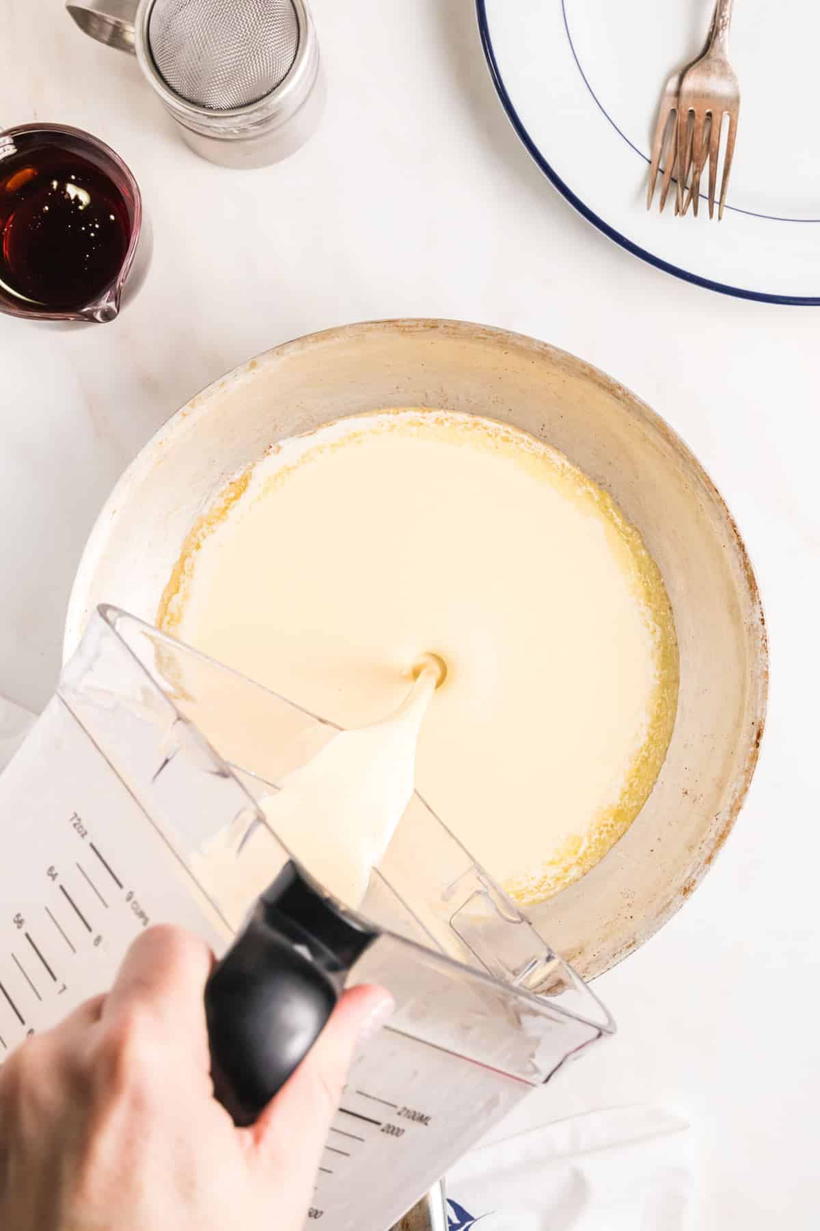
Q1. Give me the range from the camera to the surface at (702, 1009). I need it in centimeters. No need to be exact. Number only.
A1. 68

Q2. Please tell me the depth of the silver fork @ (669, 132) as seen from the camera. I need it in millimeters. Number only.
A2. 613

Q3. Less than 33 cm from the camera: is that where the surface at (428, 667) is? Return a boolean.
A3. False

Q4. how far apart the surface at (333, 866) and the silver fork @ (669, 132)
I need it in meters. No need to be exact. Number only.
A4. 0.34

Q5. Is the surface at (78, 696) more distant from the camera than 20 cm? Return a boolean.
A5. True

